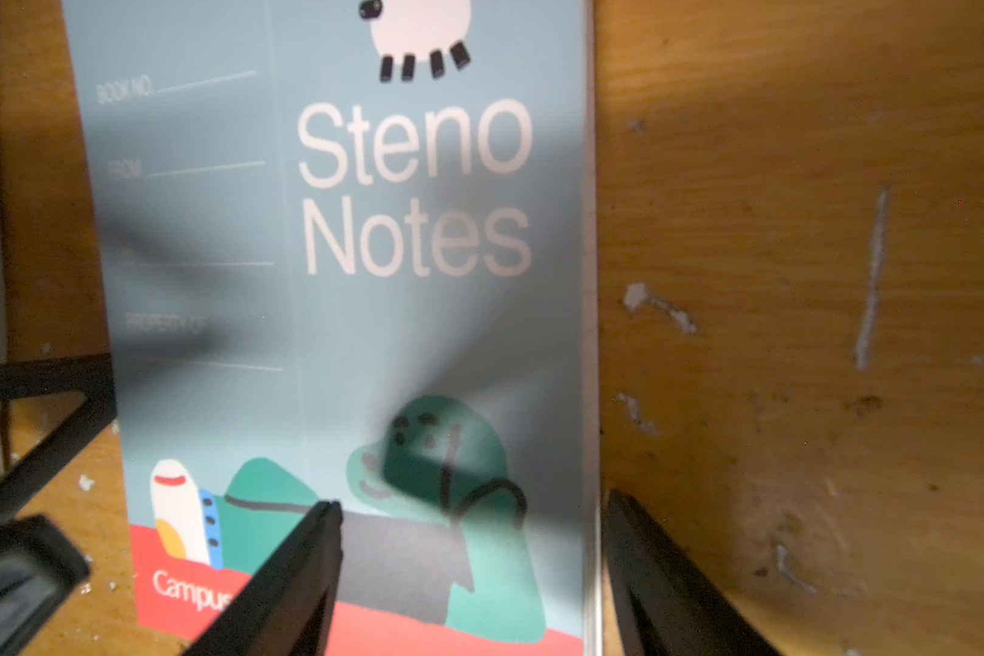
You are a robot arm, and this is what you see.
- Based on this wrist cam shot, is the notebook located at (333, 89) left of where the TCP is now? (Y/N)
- Y.
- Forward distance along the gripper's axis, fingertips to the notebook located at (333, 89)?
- 4.7cm.
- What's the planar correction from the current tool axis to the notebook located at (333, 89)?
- Left: 3.2cm, up: 8.4cm.
